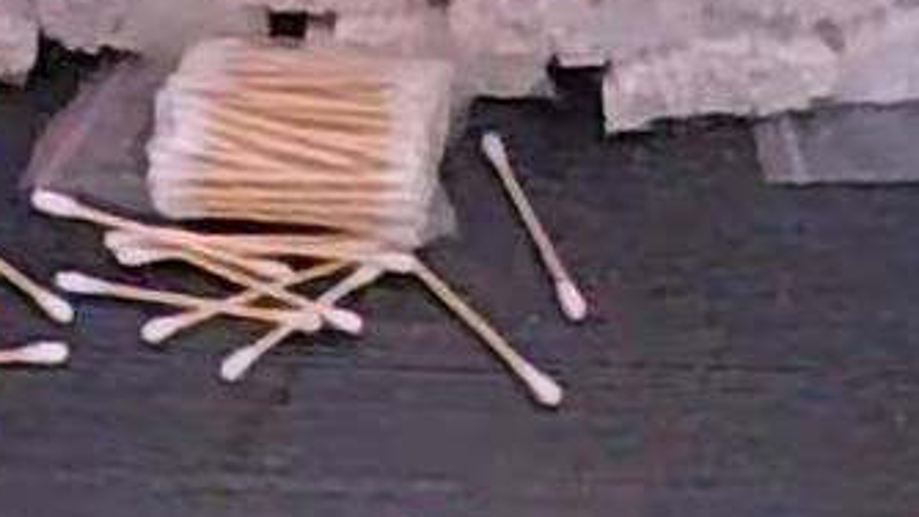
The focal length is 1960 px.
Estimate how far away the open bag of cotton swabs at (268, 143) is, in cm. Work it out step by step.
Edges: (29, 160), (453, 208)
Physical size ≈ 11.5 cm
Apparent size = √((453 − 29)² + (208 − 160)²) = 427 px
Distance from the camera = focal length × physical size / apparent size = 1960 × 11.5 / 427 = 52.8 cm
